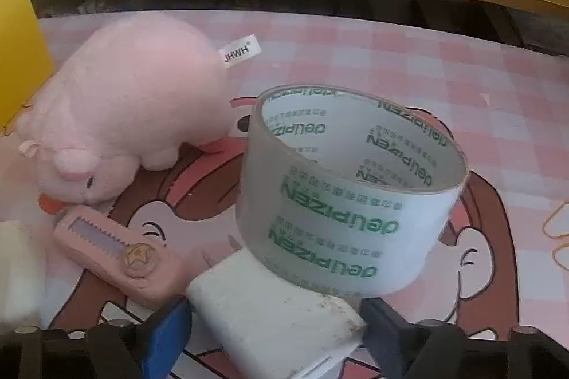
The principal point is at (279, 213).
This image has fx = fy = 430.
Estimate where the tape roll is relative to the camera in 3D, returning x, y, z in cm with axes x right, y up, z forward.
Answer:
(2.2, 0.2, 12.0)
